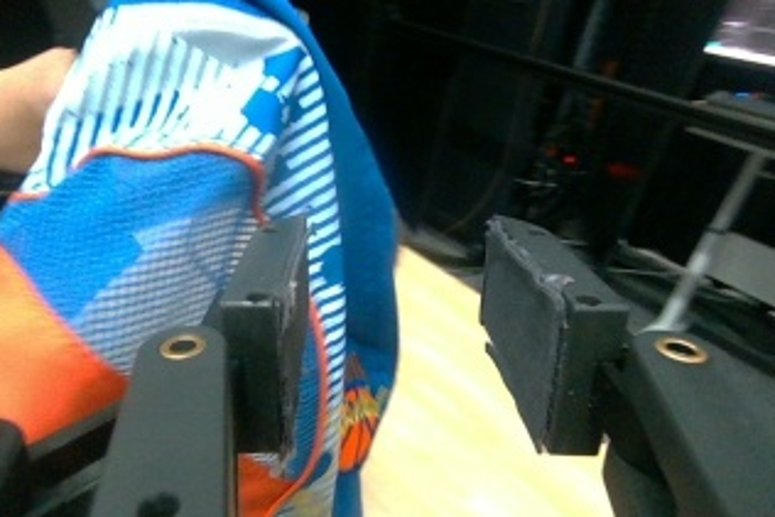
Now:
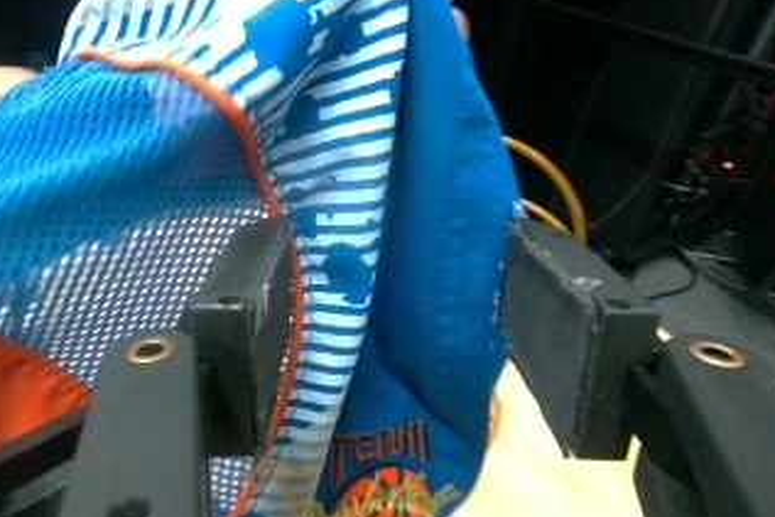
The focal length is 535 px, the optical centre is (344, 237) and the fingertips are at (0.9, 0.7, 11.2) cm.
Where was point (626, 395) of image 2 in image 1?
[229, 341]
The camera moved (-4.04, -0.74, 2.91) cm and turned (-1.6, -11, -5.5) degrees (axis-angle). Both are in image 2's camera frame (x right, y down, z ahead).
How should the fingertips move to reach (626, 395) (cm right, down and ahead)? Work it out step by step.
Match in image 1: (229, 341)
Lens distortion: small
With the camera's turn undone = (229, 341) rotated by (1.6, 11, 5.5) degrees = (325, 317)
Shift in x = 325 − 626 = -301 px
Pixels from centre = 325 − 344 = -19 px
Depth = (focal length × move right − pixels from centre × move ahead) ÷ shift = (535 × (-4.04) − (-19) × 2.91) ÷ (-301) = (-2161.4 − (-55.29)) ÷ (-301) = -2106.11 ÷ (-301) = 7.0 cm
Right of the camera = (x − centre x) × depth ÷ focal length = (626 − 344) × 7.0 ÷ 535 = 3.7 cm
Down from the camera = (y − centre y) × depth ÷ focal length = (395 − 237) × 7.0 ÷ 535 = 2.1 cm
Offset = (right, down, depth) − fingertips = (3.7, 2.1, 7.0) − (0.9, 0.7, 11.2) = (2.8, 1.4, -4.2) cm
Between the fingers? maybe
